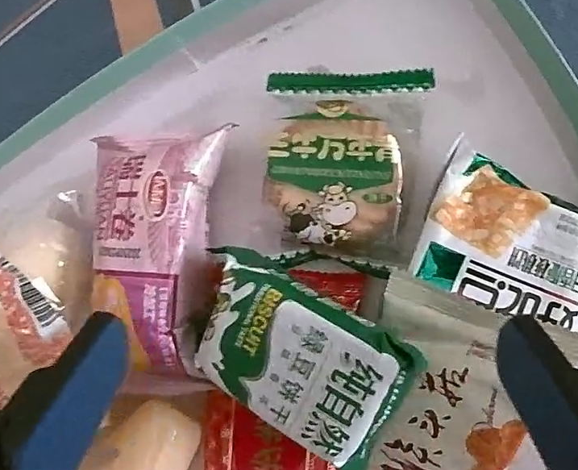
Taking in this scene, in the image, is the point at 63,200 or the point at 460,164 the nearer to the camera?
the point at 460,164

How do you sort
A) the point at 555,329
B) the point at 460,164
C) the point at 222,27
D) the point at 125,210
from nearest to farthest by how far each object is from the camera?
the point at 555,329 → the point at 460,164 → the point at 125,210 → the point at 222,27

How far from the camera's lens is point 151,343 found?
165 millimetres

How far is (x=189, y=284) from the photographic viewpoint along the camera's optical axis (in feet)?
0.567

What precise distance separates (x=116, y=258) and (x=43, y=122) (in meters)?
0.091

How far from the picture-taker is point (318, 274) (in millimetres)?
177

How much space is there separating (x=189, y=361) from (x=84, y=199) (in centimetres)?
10.5

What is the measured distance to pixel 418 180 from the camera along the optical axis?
179 mm

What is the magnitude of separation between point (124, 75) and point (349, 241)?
0.124 m

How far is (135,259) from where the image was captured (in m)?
0.169

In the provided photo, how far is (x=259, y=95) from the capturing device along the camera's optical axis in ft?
0.669

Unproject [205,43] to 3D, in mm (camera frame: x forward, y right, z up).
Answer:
(202, -37, 83)

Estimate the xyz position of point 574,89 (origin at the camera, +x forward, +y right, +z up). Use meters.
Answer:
(0.141, 0.096, 0.047)

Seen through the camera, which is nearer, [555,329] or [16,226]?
[555,329]

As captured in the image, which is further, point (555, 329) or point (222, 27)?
point (222, 27)

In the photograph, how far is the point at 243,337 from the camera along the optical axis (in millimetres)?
150

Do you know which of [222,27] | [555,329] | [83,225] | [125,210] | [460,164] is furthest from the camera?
[83,225]

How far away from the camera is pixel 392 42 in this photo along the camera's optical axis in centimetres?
18.9

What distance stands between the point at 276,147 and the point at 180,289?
0.199 ft

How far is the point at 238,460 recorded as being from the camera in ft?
0.576

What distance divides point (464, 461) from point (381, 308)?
0.186ft

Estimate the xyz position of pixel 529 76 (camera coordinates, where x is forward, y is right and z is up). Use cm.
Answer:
(16.6, 9.2, 5.9)
